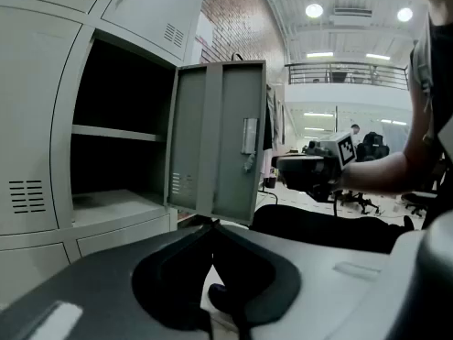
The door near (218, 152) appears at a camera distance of 35.3 cm.
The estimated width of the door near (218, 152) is 25.5 cm.
